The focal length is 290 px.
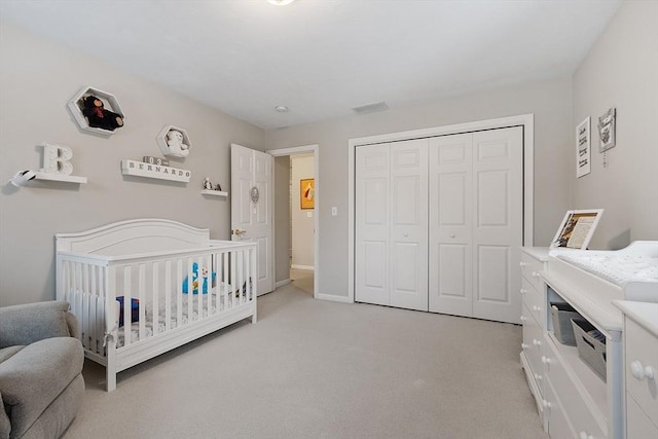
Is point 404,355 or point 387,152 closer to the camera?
point 404,355

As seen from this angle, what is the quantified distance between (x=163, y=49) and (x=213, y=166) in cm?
136

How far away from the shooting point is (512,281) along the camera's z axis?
9.37ft

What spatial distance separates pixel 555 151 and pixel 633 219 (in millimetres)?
1334

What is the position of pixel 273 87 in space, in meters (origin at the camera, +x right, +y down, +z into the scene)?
(-0.54, -1.29, 2.86)

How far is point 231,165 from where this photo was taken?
11.6ft

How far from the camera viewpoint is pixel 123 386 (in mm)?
1799

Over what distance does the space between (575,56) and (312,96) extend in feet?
7.34

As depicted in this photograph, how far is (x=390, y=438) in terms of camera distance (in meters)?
1.38

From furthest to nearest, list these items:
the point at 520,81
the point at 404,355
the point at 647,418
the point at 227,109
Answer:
the point at 227,109 → the point at 520,81 → the point at 404,355 → the point at 647,418

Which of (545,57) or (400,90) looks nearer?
(545,57)

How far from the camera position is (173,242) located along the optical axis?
9.41 ft

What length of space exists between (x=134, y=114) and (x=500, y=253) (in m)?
3.68

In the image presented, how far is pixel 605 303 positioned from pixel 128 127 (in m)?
3.25

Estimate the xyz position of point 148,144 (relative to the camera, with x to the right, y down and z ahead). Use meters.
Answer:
(-1.68, -0.70, 2.72)

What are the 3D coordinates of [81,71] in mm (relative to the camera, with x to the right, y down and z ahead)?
(-1904, -1140, 2250)

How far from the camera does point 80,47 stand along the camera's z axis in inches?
86.2

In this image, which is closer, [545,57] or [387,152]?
[545,57]

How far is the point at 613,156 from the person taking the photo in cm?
182

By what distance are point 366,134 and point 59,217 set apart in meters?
2.99

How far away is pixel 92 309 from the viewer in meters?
1.88

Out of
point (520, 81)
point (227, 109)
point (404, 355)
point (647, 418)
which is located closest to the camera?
point (647, 418)

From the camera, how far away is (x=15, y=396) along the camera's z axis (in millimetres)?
1074
